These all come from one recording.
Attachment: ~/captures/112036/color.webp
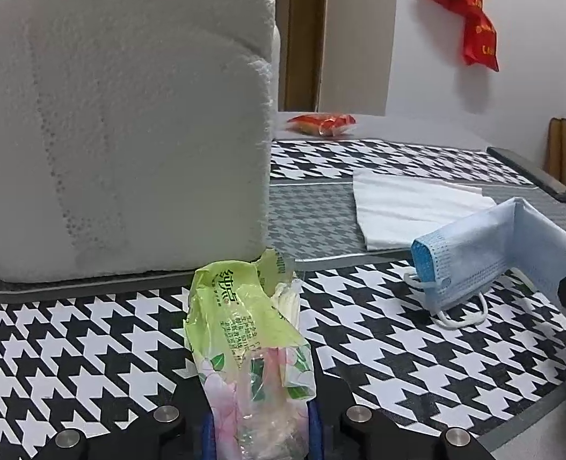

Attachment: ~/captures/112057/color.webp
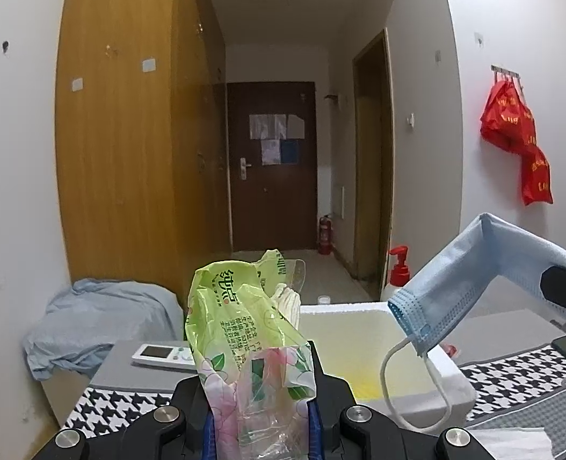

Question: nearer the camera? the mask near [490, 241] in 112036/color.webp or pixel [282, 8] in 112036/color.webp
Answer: The mask near [490, 241] in 112036/color.webp.

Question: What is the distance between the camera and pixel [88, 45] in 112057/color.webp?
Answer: Roughly 1167mm.

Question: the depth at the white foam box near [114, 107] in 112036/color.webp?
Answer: Roughly 106mm.

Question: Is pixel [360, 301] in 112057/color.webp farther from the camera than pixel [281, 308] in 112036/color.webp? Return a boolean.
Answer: True

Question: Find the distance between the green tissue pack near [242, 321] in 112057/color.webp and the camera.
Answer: Roughly 96mm.

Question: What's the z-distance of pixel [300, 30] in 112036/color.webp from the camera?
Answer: Roughly 2346mm.

